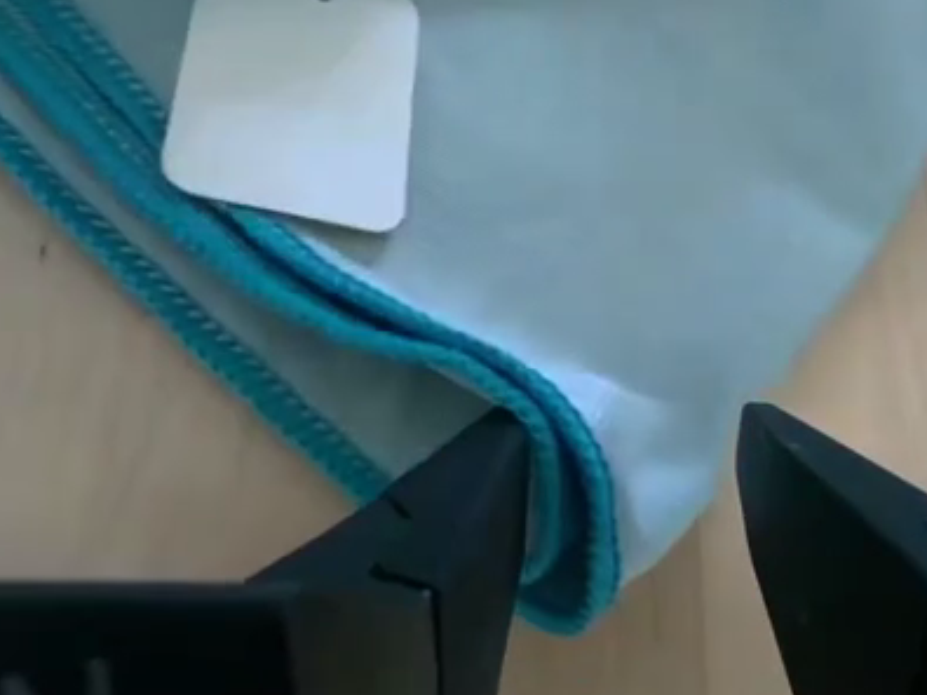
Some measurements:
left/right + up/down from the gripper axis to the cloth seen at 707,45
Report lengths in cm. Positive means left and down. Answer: -1.9, -5.3
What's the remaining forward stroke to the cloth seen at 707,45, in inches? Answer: 3.1
